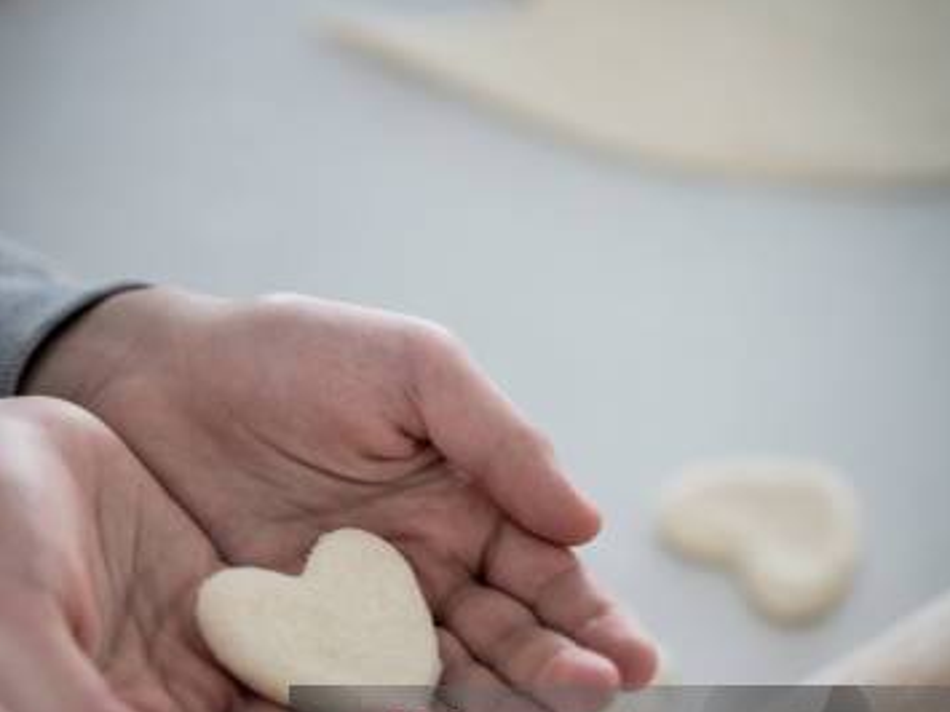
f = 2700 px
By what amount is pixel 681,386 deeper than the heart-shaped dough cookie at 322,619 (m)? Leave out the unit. 0.224
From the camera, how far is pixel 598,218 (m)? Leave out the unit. 0.939
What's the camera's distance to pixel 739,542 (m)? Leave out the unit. 0.793
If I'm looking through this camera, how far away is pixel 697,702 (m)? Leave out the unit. 0.752
